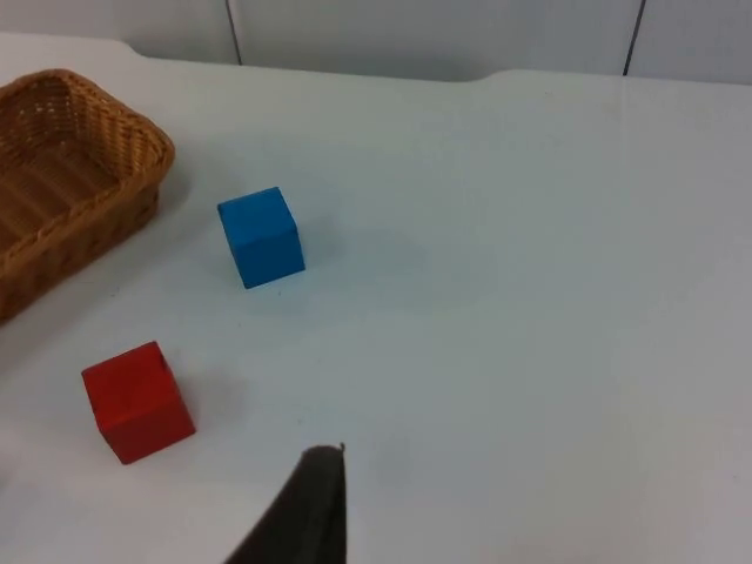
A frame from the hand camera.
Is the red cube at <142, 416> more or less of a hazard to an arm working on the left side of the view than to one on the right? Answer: more
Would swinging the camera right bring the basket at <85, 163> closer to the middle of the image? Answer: no
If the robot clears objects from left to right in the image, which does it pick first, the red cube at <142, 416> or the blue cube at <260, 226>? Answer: the red cube
